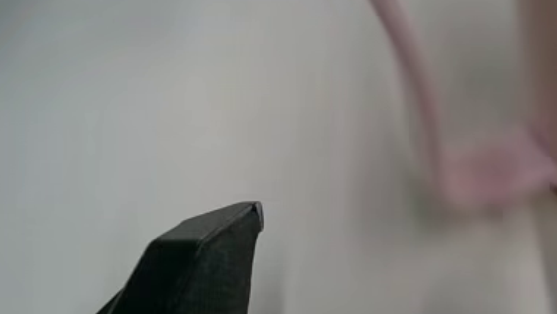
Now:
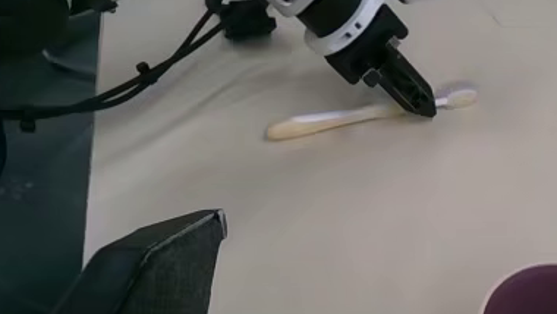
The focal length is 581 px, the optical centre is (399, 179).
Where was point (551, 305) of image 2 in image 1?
out of view
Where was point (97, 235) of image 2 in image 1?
out of view
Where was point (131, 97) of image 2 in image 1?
out of view
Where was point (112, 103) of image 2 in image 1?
out of view
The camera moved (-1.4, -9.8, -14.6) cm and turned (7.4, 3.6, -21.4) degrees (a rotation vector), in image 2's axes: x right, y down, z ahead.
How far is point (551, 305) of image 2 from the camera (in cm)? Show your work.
In image 1: out of view, so can't triangulate
Depth ≈ 26.3 cm
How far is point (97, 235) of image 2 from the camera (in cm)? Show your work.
In image 1: out of view, so can't triangulate
Depth ≈ 36.7 cm
